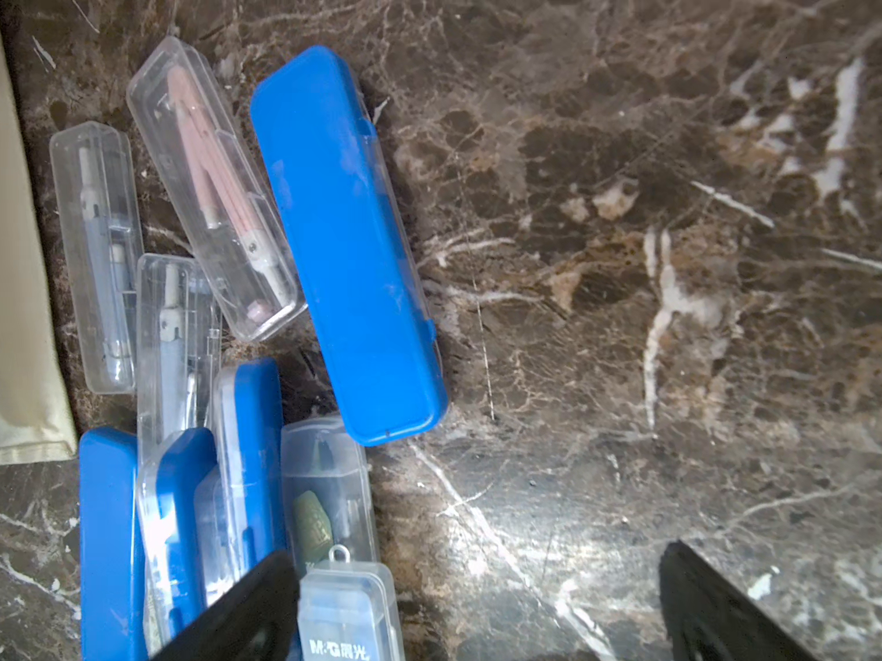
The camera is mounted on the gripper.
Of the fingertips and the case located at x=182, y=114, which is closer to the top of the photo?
The case located at x=182, y=114 is nearer the top of the photo than the fingertips.

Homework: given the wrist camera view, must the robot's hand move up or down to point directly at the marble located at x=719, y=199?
That's a move up.

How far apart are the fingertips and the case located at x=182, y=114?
23.8cm.

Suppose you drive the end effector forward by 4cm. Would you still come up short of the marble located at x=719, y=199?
yep

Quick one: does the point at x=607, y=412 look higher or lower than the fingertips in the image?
The point at x=607, y=412 is higher in the image.

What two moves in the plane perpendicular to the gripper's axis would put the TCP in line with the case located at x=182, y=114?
Move the gripper 14.9cm left and 9.8cm up.

